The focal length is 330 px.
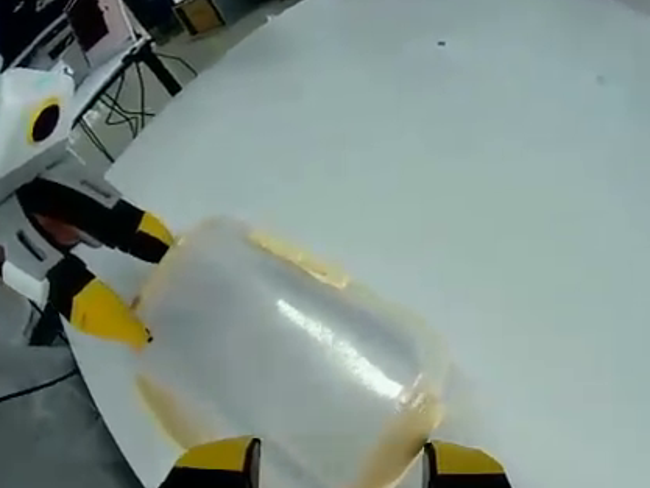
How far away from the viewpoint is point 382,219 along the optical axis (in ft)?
0.807

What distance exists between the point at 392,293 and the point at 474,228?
7.6 centimetres

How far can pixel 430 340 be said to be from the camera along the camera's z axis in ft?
0.612

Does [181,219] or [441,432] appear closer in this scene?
[441,432]

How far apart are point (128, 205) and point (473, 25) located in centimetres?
49.7

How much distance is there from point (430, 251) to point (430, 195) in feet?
0.163

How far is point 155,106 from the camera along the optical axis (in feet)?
8.149

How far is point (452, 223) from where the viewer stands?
0.732ft

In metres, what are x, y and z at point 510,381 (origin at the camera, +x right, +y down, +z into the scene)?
(0.108, 0.077, 0.156)

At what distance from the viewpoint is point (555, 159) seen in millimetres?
219

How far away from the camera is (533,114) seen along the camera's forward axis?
0.826 feet

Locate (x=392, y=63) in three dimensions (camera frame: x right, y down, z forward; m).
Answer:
(0.082, -0.232, 0.367)

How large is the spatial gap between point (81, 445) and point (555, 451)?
1.329 ft

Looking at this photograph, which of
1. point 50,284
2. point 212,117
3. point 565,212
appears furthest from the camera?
point 212,117

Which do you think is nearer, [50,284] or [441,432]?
[50,284]

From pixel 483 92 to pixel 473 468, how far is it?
33.2 centimetres

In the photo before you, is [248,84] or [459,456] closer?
[459,456]

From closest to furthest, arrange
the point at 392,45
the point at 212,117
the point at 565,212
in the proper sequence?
the point at 565,212
the point at 392,45
the point at 212,117

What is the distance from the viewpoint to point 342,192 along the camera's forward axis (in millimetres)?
274

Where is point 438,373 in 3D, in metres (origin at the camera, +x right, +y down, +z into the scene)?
(0.067, 0.075, 0.174)

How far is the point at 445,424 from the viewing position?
157mm

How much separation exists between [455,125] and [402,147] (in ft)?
0.186

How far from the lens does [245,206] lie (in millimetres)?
309
